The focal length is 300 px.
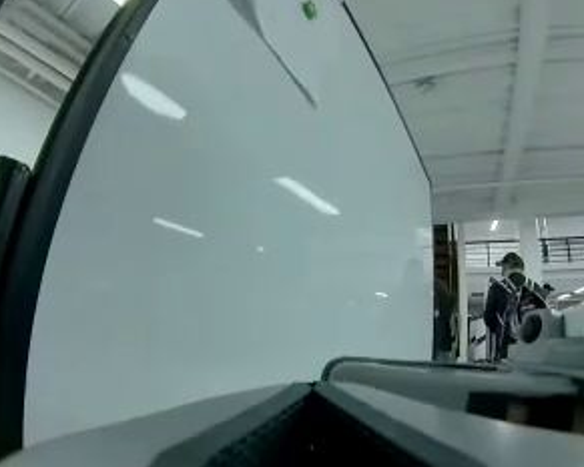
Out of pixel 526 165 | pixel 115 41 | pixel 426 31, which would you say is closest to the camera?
pixel 115 41

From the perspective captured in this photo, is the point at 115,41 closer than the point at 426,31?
Yes

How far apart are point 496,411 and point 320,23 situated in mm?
499

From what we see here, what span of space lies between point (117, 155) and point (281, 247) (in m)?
0.171

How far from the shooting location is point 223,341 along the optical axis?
22.4 cm

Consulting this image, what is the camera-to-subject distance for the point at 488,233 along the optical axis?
3.639 m

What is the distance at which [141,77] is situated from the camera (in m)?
0.178

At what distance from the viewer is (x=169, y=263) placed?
0.193m

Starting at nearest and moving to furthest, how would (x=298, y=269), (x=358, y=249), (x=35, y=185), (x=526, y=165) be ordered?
(x=35, y=185), (x=298, y=269), (x=358, y=249), (x=526, y=165)

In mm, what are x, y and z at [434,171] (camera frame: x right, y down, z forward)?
(1412, -630, 2805)

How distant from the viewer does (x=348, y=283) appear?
41.7cm

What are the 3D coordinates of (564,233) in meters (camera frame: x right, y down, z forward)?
(3.865, -0.025, 3.383)

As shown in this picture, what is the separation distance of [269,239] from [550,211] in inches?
157.76

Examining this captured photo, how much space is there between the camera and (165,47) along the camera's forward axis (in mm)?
192

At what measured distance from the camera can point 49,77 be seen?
4.744 ft

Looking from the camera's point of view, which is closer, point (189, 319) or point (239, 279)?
point (189, 319)

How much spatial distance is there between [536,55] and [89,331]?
227.4 cm

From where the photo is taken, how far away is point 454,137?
2.311m

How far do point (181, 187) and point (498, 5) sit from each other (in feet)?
6.180

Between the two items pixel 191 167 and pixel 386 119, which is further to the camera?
pixel 386 119

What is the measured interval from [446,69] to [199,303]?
85.03 inches

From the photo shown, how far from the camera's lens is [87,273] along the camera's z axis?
0.487 feet

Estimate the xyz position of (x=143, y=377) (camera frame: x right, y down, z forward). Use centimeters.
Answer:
(-9.2, 8.8, 16.7)
